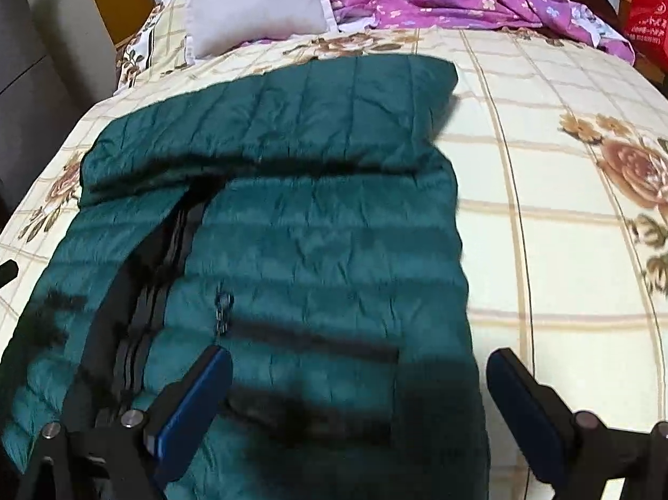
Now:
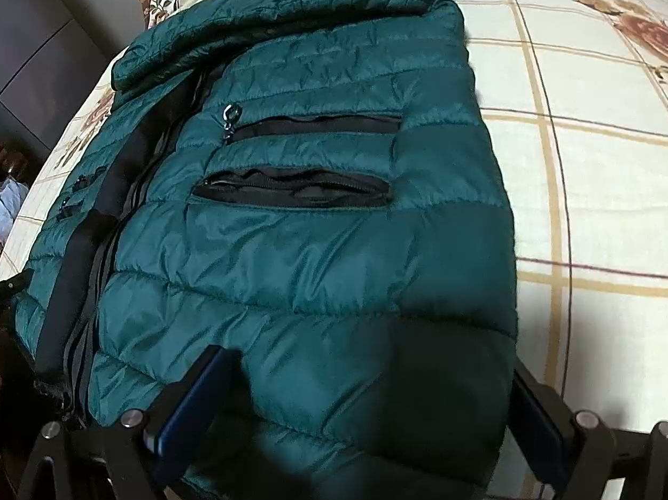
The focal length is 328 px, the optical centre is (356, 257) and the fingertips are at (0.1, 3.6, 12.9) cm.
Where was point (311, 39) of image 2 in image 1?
[298, 194]
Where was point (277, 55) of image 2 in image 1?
[263, 212]
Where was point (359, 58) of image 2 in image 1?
[354, 249]
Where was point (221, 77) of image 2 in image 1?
[202, 225]
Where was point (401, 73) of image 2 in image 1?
[398, 285]
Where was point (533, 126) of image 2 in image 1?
[514, 332]
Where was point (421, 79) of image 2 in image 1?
[419, 301]
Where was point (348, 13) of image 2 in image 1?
[338, 167]
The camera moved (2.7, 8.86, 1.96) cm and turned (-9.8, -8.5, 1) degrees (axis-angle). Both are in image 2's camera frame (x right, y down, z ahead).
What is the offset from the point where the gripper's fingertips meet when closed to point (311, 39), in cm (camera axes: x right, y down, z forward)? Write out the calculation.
In image 1: (298, 194)
Lens distortion: too large to triangulate
Depth by eye ≈ 22.3 cm
Right of the camera ≈ -3.7 cm
Down from the camera ≈ -17.9 cm
From the fingertips = (right, down, depth) − fingertips = (-3.7, -17.9, 22.3) − (0.1, 3.6, 12.9) = (-3.8, -21.5, 9.4) cm
Between the fingers? no
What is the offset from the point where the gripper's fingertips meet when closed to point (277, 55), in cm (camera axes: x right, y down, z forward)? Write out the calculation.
In image 1: (263, 212)
Lens distortion: too large to triangulate
Depth by eye ≈ 22.2 cm
Right of the camera ≈ -6.4 cm
Down from the camera ≈ -16.4 cm
From the fingertips = (right, down, depth) − fingertips = (-6.4, -16.4, 22.2) − (0.1, 3.6, 12.9) = (-6.5, -20.0, 9.3) cm
Between the fingers? no
